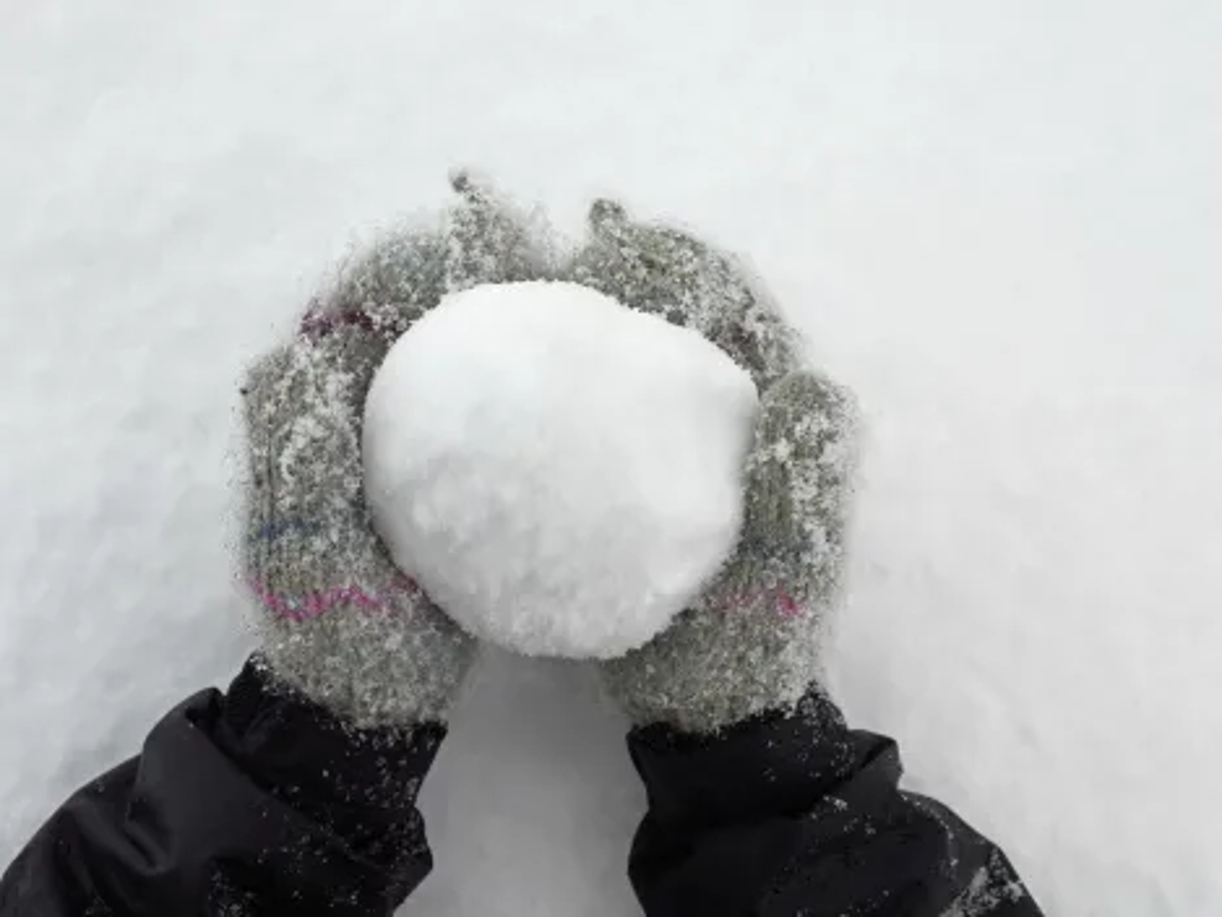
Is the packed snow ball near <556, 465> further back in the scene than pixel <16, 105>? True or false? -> False.
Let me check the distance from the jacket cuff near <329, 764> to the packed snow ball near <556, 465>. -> 13.9cm.
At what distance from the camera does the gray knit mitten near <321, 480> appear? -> 69.0cm.
